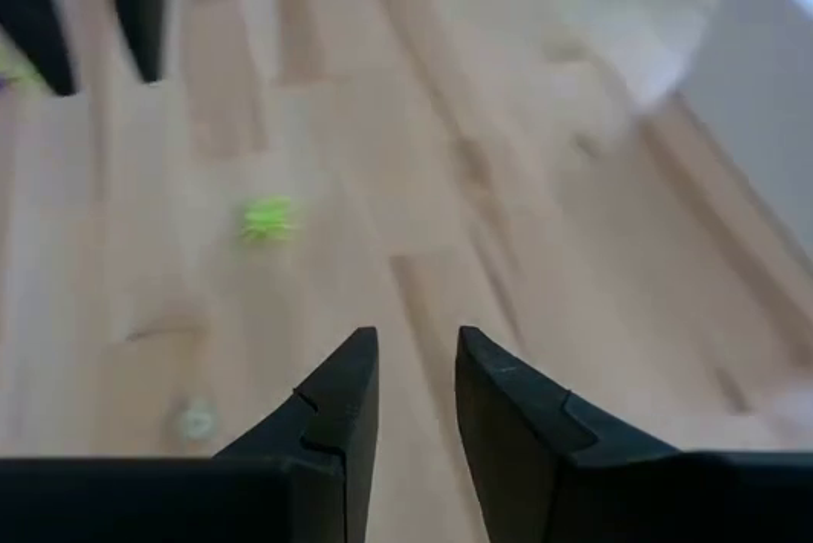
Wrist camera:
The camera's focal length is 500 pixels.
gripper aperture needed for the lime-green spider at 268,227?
Approximately 24 mm

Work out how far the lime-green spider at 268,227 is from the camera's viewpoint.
Approximately 245 mm

